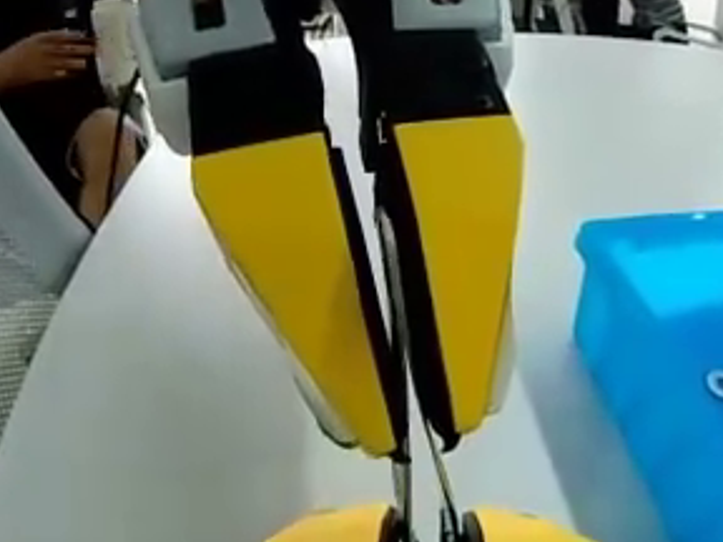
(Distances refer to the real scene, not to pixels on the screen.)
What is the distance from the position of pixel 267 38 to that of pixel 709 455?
146 millimetres

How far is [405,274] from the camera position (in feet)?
0.288

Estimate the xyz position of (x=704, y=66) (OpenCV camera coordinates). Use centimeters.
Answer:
(48.3, -30.1, 60.7)

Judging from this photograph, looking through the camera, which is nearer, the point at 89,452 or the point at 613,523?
the point at 613,523

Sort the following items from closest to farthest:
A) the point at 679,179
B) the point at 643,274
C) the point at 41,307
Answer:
1. the point at 643,274
2. the point at 41,307
3. the point at 679,179

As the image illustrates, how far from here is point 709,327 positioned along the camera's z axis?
0.205 m

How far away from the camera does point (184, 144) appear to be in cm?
9.1

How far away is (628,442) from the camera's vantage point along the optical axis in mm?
165

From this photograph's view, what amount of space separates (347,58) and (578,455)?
561mm

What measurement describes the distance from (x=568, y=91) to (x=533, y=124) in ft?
0.374

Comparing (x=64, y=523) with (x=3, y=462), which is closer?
(x=64, y=523)

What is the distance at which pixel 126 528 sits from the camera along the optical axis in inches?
6.16

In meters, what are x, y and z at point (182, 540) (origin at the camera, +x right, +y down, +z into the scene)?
(-0.062, 0.088, 0.153)

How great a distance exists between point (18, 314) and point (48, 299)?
0.089ft

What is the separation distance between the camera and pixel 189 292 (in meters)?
0.261

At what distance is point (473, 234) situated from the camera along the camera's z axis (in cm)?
8.5

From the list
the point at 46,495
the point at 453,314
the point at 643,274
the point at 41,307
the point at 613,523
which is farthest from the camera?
the point at 41,307

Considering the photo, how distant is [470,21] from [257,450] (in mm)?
156

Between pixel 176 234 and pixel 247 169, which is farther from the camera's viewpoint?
pixel 176 234

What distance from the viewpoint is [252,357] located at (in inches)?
8.71

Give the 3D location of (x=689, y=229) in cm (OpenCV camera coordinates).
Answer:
(13.6, -1.8, 19.2)

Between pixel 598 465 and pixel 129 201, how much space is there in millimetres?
329

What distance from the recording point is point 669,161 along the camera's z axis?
350mm
